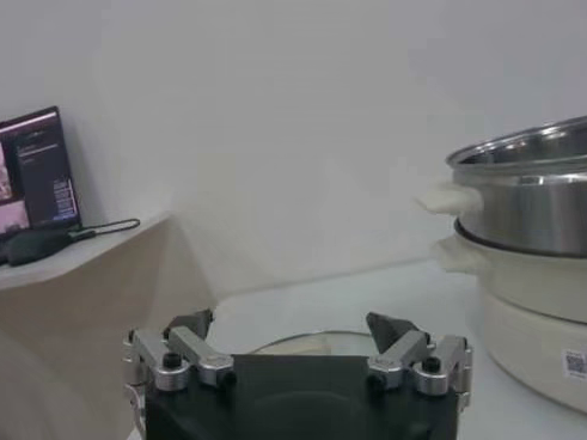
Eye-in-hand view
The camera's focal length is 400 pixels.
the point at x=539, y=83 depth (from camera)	681 mm
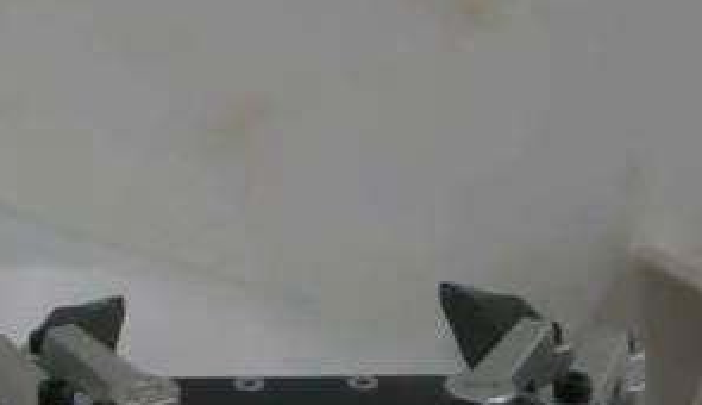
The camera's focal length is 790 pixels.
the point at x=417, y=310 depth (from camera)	761 mm
